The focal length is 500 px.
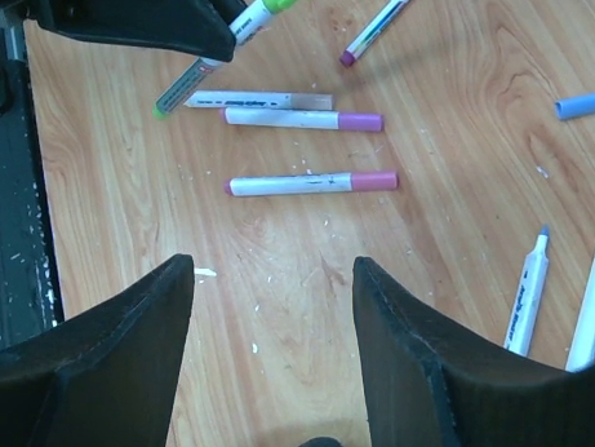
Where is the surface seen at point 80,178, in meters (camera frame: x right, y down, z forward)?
(-0.177, -0.036, 0.406)

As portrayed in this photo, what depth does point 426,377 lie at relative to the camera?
71 millimetres

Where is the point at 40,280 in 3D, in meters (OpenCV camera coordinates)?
(-0.201, 0.045, 0.392)

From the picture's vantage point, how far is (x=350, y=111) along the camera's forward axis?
1.187 feet

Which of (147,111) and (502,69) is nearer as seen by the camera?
(502,69)

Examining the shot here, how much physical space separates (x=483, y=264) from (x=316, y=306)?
0.357 ft

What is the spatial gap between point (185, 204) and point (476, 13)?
25.6cm

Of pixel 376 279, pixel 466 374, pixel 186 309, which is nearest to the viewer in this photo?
pixel 466 374

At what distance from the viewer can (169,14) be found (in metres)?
0.206

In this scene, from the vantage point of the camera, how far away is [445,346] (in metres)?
0.083

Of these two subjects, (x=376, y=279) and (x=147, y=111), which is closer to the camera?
(x=376, y=279)

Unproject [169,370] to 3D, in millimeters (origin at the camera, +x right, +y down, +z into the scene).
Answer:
(-31, 36, 123)

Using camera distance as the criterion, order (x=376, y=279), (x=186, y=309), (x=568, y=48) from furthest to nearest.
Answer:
(x=568, y=48), (x=186, y=309), (x=376, y=279)

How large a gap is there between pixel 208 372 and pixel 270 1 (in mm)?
243

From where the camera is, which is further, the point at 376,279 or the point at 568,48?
the point at 568,48

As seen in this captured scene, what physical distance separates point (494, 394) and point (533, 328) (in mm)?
282

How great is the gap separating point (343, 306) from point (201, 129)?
175mm

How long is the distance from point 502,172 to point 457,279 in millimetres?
76

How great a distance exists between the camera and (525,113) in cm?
33.1

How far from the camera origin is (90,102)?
1.391 feet

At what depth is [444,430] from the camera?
64 mm

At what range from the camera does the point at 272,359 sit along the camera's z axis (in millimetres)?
332

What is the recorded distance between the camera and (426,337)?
0.087m
